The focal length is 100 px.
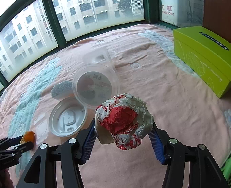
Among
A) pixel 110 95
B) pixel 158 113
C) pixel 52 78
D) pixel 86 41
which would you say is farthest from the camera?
pixel 86 41

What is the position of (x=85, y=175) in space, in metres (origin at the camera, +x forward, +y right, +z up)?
(0.126, -0.051, -0.130)

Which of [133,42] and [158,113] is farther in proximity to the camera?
[133,42]

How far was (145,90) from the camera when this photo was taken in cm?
21.4

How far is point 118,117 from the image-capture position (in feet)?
0.27

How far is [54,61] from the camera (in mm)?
437

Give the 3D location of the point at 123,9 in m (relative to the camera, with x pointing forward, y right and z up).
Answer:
(0.518, 0.038, 0.552)

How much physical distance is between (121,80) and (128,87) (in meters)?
0.03

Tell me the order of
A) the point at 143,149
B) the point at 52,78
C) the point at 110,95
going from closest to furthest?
the point at 143,149 → the point at 110,95 → the point at 52,78

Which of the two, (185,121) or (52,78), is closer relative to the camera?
(185,121)

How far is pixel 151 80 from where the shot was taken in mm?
228

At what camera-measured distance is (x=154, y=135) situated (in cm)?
8.8

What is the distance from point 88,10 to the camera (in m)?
0.46

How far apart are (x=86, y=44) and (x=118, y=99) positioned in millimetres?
476

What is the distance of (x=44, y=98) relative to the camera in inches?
10.69

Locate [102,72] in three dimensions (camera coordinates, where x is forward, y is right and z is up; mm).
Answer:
(223, -29, 47)

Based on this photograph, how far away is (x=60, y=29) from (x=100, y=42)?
0.981 feet

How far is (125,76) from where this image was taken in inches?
10.01

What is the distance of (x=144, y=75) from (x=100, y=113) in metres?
0.18

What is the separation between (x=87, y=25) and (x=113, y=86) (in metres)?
0.54

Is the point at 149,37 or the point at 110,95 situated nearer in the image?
the point at 110,95

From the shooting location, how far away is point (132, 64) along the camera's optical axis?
11.14 inches

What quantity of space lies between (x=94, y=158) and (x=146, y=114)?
0.12 m
